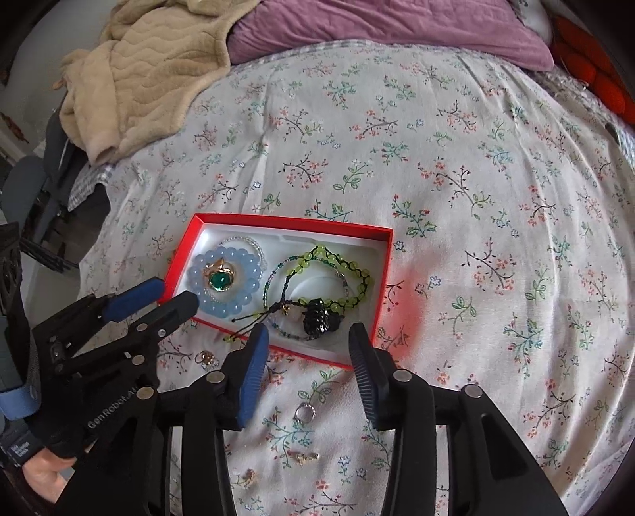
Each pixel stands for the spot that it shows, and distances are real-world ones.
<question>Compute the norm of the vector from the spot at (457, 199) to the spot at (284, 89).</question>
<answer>Approximately 28.5cm</answer>
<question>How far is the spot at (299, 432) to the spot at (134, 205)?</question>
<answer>Approximately 48.8cm</answer>
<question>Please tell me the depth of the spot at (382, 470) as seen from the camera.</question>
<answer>Approximately 13.6cm</answer>
